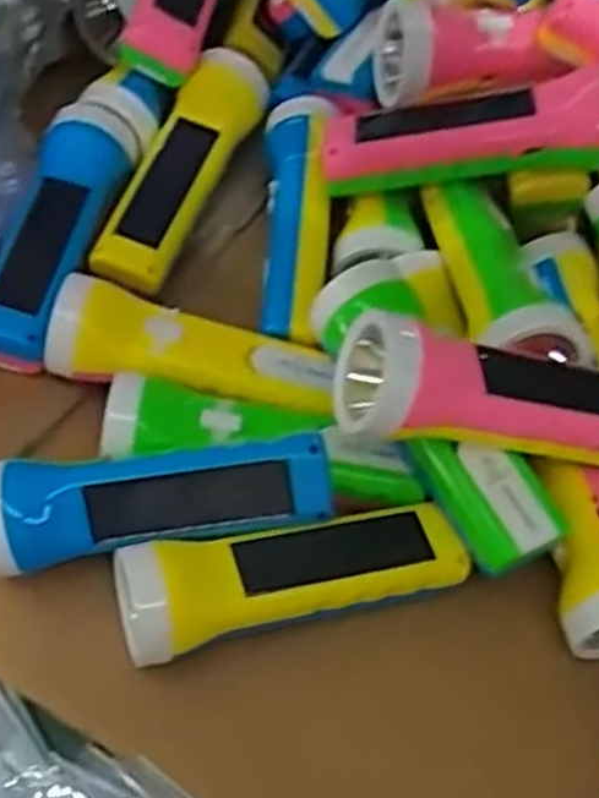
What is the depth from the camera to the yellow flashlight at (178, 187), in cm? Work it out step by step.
Edges: (249, 58), (115, 282)
True size across the view ~ 15.3 cm
Size in pixels = sqrt((249 - 115)**2 + (282 - 58)**2) = 261 px
Focal length ~ 910 px
Depth = focal length * true size / size in pixels = 910 * 15.3 / 261 = 53.3 cm
